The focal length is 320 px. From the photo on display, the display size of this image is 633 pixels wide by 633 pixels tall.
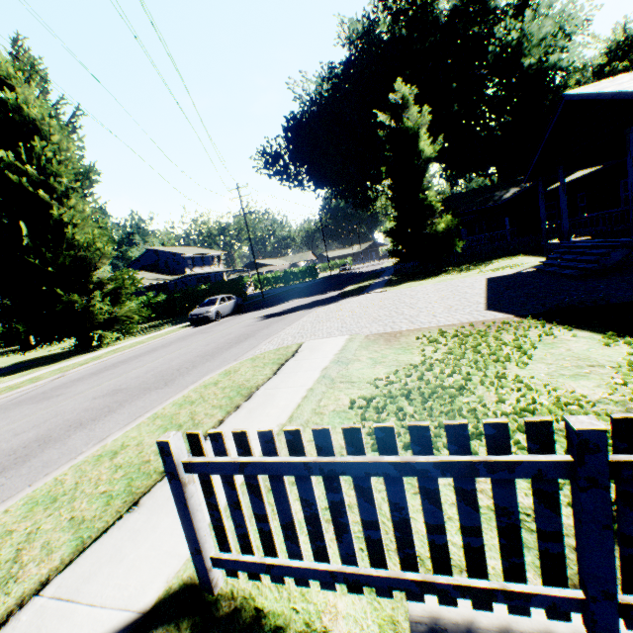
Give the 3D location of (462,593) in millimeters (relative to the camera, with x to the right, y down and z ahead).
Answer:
(863, 1641, 1872)

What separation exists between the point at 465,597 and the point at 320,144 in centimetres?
4890

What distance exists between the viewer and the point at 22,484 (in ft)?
15.7

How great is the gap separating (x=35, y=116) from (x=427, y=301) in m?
23.4

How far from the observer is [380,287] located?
68.8 feet

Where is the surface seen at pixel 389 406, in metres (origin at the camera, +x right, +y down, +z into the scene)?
(1.06, 1.33, 4.64)

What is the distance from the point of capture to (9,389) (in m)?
12.0

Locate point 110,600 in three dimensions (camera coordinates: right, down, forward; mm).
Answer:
(-1589, 2192, 2439)

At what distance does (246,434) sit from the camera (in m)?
2.13

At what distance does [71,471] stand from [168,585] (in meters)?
3.23

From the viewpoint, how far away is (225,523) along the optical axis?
236 cm

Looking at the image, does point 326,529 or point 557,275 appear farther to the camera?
point 557,275

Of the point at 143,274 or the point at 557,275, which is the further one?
the point at 143,274

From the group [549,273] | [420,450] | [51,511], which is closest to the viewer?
[420,450]

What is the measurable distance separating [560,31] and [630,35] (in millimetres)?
19786

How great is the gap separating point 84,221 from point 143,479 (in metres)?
21.2

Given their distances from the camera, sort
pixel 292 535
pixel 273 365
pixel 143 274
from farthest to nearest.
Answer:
pixel 143 274
pixel 273 365
pixel 292 535

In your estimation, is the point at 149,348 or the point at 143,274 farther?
the point at 143,274

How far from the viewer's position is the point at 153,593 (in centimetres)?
242

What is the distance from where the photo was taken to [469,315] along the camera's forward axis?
30.5 feet

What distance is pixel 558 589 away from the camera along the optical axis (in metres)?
1.73

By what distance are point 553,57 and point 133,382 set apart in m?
48.5

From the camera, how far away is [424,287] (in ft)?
56.6
